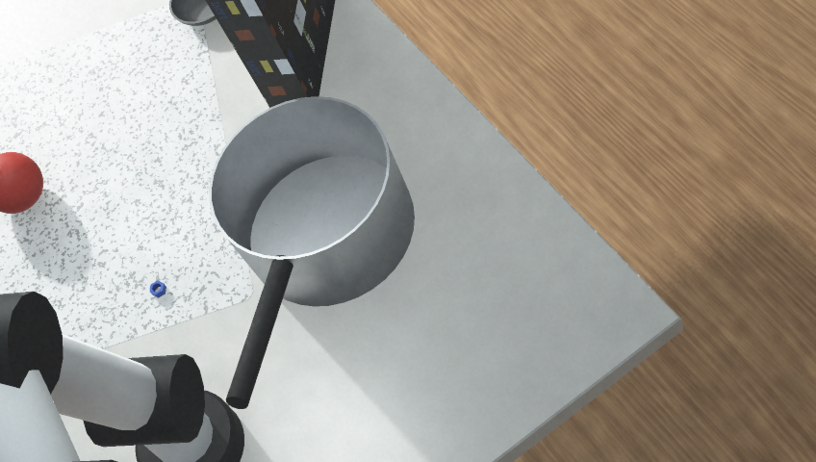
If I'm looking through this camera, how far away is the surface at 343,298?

approximately 4.9 ft

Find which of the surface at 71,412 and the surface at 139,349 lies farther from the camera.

the surface at 139,349

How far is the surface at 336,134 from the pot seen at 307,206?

approximately 0.3 ft

